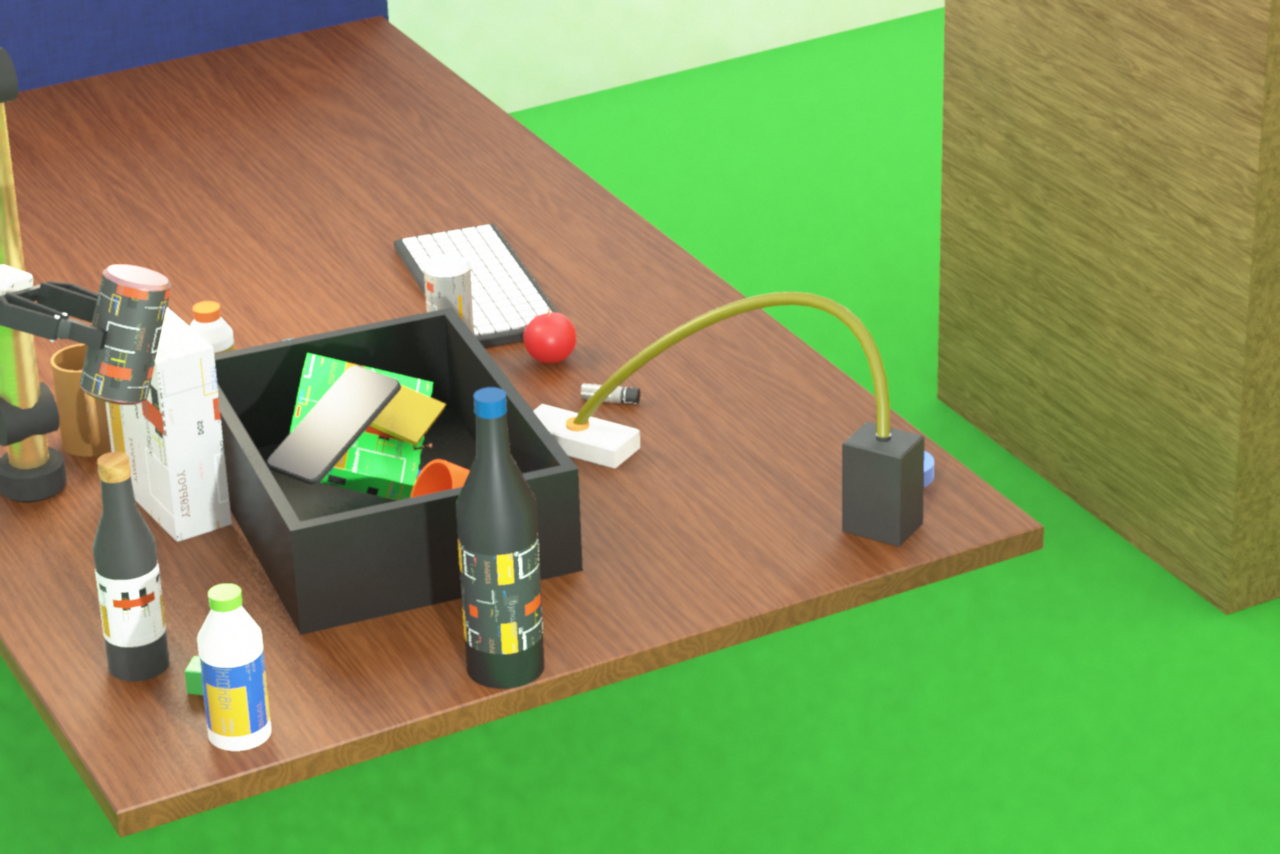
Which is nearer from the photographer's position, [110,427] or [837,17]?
[110,427]

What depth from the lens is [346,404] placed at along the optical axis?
3.28 metres

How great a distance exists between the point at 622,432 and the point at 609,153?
2524 mm

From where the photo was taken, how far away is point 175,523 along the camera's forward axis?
3.28 metres

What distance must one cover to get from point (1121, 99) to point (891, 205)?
4.417ft

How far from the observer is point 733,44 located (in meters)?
6.27

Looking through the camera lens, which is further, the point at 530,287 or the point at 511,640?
the point at 530,287

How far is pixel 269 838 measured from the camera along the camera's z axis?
4.01m

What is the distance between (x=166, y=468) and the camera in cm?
325.4

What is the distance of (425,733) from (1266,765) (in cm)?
150.4

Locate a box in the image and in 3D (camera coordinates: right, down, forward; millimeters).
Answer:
[177,437], at (-477, 11, 3239)

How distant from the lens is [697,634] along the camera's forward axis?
122.39 inches

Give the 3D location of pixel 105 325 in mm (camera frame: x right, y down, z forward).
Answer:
(-507, -96, 2982)

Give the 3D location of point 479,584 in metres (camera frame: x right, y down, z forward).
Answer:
(-0.152, 0.149, 2.977)

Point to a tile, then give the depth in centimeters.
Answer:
[408,415], 331.9 centimeters

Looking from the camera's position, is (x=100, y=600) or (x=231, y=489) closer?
(x=100, y=600)

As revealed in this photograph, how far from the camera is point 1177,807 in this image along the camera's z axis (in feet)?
13.18

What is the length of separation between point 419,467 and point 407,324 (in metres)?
0.17

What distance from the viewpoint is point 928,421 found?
4.94 m
